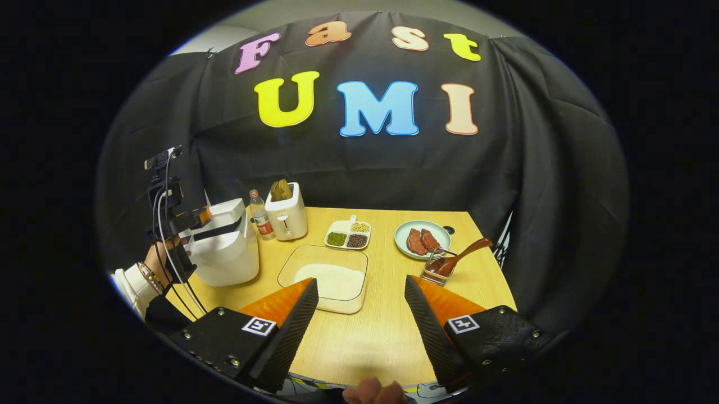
distance camera point (373, 121)
Reply in plain English. Point (373, 121) sits about 719mm away.
What depth would a depth sensor at the camera report for point (261, 278)? Reply in plain English. Somewhere near 474mm.
What's the z-distance of point (414, 129) from the camera? Reply in plain English. 724mm, roughly.
In three-dimensional space, how far apart are point (460, 232) and point (404, 154)? Reply in plain English. Somewhere around 454mm.
depth from camera for point (240, 220)
Reply in plain English. Maybe 514mm.
Measured from the camera, is point (404, 154) farther than point (460, 232)? (yes/no) yes
Point (403, 264) is how far from point (373, 121)? Reply in plain English. approx 660mm
